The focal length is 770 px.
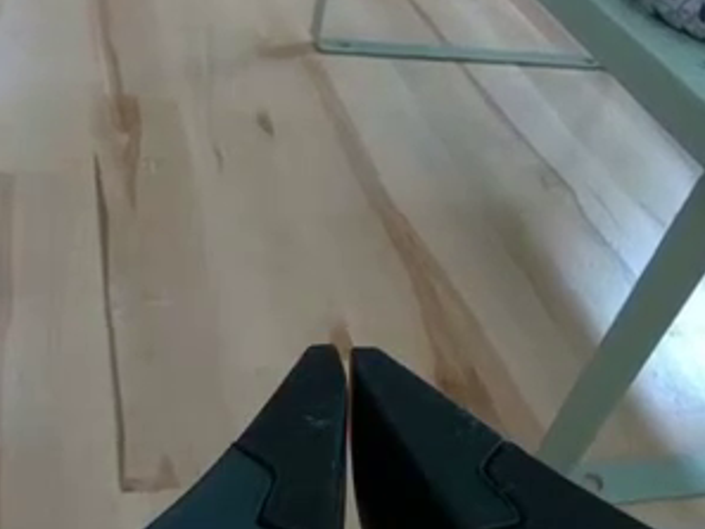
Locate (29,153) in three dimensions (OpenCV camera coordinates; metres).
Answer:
(-0.140, -0.048, 0.323)

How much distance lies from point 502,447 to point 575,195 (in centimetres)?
34.0

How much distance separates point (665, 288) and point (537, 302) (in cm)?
13.1

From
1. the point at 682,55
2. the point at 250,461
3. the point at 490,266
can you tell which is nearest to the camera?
the point at 250,461

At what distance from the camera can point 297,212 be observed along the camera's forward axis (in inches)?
13.19

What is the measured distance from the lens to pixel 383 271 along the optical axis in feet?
1.046

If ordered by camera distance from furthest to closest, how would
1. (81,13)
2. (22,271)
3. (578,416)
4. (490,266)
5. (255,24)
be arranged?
(255,24)
(81,13)
(490,266)
(22,271)
(578,416)

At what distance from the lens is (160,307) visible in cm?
27.5

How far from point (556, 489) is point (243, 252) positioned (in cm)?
24.8

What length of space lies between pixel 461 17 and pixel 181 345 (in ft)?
1.182

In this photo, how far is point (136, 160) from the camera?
336 mm

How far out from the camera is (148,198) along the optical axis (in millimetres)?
318

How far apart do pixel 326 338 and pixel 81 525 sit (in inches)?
4.31

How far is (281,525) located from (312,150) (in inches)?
12.63

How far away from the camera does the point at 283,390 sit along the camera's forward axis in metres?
0.090

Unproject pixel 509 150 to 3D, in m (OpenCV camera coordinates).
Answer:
(0.082, -0.060, 0.415)

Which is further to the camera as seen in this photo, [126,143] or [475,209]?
[475,209]

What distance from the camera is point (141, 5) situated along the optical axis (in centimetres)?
44.5

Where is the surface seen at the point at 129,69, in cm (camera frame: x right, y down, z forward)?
(-11.6, -10.1, 39.0)

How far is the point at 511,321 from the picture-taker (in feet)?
1.035

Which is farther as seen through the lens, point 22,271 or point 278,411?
point 22,271

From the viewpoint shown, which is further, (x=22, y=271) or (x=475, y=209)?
(x=475, y=209)

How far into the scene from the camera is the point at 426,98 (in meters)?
0.437
